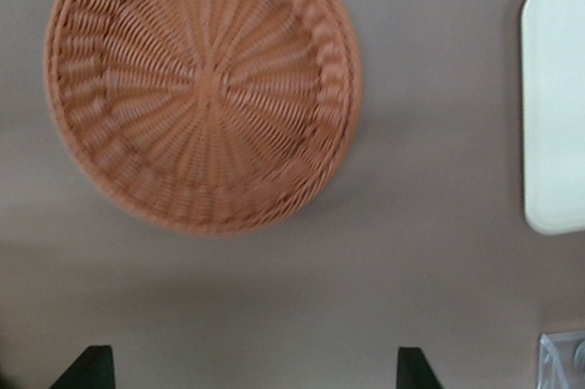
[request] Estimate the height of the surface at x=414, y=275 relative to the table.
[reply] 0.0 inches
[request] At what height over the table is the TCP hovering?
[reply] 14.5 inches
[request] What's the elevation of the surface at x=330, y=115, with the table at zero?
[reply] 1.3 inches
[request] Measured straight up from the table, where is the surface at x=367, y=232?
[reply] 0.0 inches
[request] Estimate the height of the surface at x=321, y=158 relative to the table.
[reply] 1.8 inches
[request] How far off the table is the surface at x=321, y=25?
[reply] 1.4 inches
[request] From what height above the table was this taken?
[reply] 19.8 inches
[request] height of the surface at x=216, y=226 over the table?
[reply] 2.0 inches
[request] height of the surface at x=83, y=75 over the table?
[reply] 1.1 inches
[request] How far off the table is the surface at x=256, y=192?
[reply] 1.1 inches
